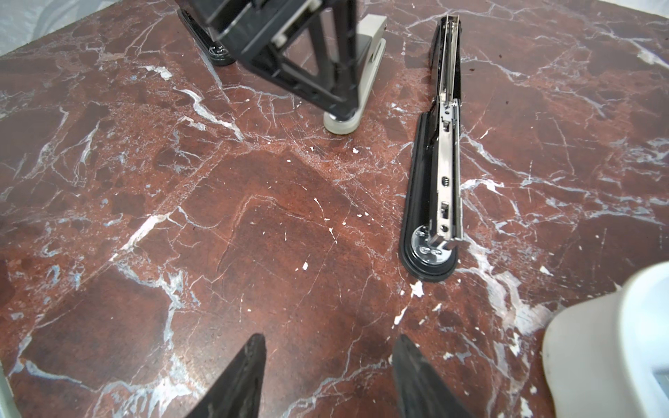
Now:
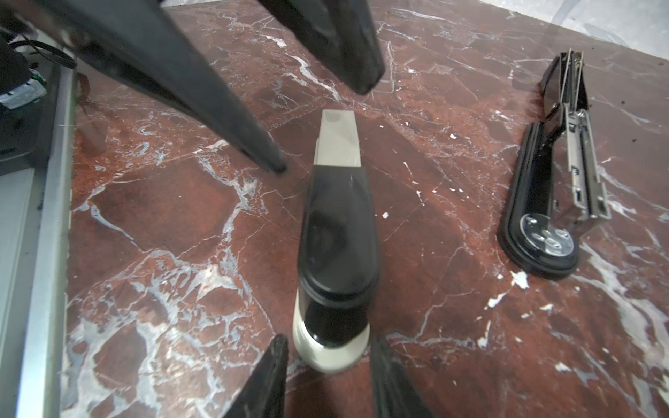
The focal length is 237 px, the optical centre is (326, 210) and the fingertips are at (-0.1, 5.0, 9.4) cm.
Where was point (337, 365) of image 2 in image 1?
out of view
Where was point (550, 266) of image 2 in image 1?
[436, 273]
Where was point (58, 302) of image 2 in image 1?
out of view
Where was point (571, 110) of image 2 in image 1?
[447, 101]
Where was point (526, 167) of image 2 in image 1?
[417, 171]
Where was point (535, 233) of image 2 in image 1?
[422, 246]
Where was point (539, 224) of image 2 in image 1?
[425, 235]
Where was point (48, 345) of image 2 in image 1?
out of view
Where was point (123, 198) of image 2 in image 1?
[54, 341]
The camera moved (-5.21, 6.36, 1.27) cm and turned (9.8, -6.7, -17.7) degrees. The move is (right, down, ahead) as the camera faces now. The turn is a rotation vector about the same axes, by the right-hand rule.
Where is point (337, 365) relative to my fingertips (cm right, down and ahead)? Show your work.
Match in image 1: out of view, so can't triangulate
Estimated depth ≈ 10.2 cm
Right of the camera ≈ 0.5 cm
Down from the camera ≈ 6.3 cm
From the fingertips = (right, down, depth) - fingertips = (0.5, 6.3, 10.2) - (-0.1, 5.0, 9.4) = (0.6, 1.3, 0.8) cm
Between the fingers? maybe
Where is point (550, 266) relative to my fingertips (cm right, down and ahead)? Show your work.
Match in image 1: (436, 273)
Lens distortion: small
Corrected for the turn = (436, 273) rotated by (-9.8, 6.7, 17.7) degrees = (447, 365)
Parallax in x = 447 - 550 = -103 px
Pixels from centre = 447 - 326 = 121 px
Depth = (focal length * move right - pixels from centre * move ahead) / parallax = (237 * (-5.21) - 121 * 1.27) / (-103) = (-1234.77 - 153.67) / (-103) = -1388.44 / (-103) = 13.5 cm
Right of the camera ≈ 12.9 cm
Down from the camera ≈ 3.0 cm
From the fingertips = (right, down, depth) - fingertips = (12.9, 3.0, 13.5) - (-0.1, 5.0, 9.4) = (13.0, -2.0, 4.1) cm
Between the fingers? no
